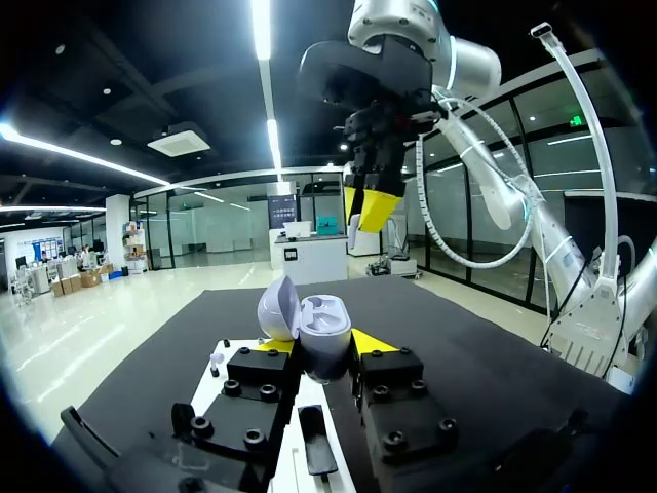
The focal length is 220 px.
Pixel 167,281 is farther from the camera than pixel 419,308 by 2.8 metres.
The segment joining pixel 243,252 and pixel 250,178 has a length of 1.7 metres.
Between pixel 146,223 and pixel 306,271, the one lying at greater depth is pixel 146,223.
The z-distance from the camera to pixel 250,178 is 4.6 metres.
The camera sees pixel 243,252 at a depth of 4.6 metres.
